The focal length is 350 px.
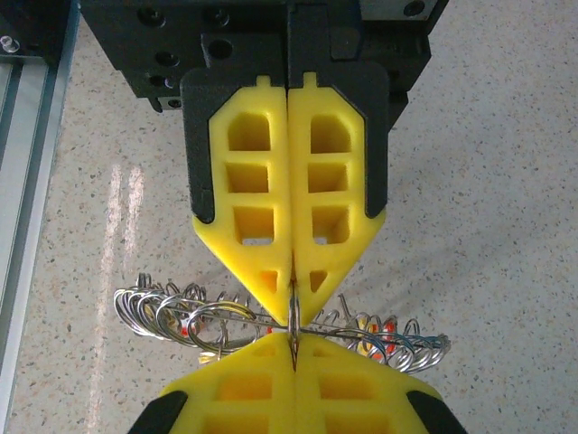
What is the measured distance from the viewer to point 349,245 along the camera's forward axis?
0.093 metres

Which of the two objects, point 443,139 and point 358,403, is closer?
point 358,403

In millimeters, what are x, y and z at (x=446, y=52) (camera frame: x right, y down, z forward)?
(161, -173, 361)

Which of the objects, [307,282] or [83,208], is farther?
[83,208]

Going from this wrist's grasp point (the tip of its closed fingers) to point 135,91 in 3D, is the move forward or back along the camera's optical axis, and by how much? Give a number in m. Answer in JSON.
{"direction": "forward", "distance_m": 0.027}

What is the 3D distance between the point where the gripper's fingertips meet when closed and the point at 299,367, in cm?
2.2

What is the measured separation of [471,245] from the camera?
1.005 feet

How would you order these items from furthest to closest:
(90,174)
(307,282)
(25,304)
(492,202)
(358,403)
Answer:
1. (492,202)
2. (90,174)
3. (25,304)
4. (307,282)
5. (358,403)

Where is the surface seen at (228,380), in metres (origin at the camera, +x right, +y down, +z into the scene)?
(-0.012, 0.032, 0.070)

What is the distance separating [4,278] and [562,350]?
44.4 centimetres

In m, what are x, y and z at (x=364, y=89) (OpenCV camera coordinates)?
(0.019, -0.033, 0.090)

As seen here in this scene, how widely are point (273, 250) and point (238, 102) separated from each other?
0.125 ft

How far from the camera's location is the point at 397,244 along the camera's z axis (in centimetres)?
30.0

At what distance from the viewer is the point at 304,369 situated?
0.071 metres

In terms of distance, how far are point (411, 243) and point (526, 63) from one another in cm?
24.3

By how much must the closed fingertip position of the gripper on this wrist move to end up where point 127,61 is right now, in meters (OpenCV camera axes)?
(-0.049, -0.081, 0.010)

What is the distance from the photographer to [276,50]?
91 millimetres

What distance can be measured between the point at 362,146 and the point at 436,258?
0.240m

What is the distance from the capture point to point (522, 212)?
0.320m

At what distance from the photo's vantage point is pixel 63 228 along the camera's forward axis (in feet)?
0.909

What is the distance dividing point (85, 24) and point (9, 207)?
18.4cm

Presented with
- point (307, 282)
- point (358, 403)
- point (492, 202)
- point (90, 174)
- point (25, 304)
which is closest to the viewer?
point (358, 403)

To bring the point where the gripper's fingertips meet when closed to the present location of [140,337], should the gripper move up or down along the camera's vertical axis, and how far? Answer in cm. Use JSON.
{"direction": "down", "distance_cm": 5.2}

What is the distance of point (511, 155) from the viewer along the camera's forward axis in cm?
33.5

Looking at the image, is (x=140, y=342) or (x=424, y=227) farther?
(x=424, y=227)

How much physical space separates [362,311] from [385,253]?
52mm

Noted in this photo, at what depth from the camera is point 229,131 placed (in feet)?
0.291
